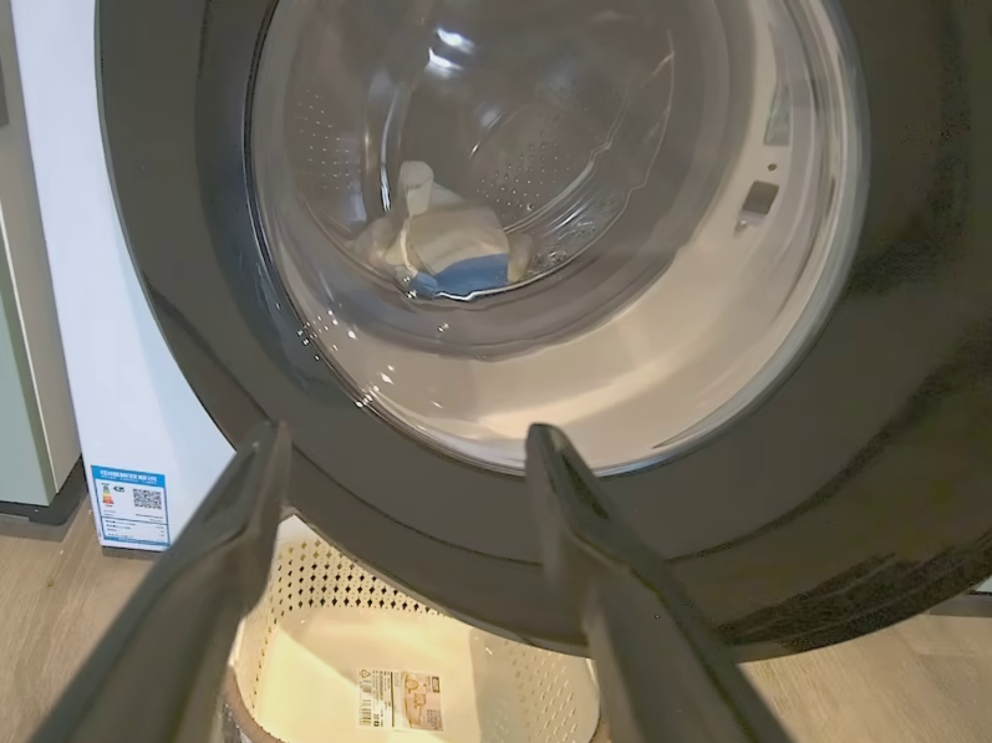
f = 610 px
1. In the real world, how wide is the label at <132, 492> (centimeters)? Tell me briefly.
6.9 centimeters
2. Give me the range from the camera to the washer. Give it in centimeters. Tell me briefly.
Maybe 37.5 centimeters.
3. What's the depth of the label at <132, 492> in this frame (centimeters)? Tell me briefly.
It's 57.5 centimeters away.
